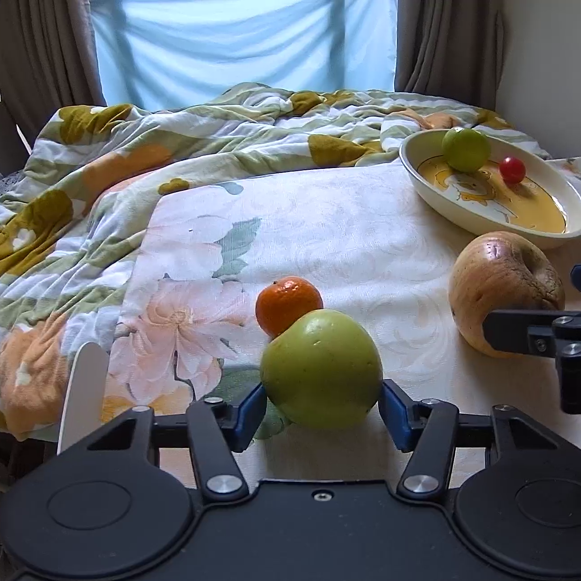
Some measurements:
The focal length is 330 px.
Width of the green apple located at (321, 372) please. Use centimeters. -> 4.7 centimeters
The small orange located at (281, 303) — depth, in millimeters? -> 167 millimeters
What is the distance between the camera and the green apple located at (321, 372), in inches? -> 4.8 inches
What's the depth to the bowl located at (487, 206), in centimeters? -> 26.6 centimeters
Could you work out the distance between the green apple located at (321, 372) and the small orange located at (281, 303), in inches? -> 2.2 inches
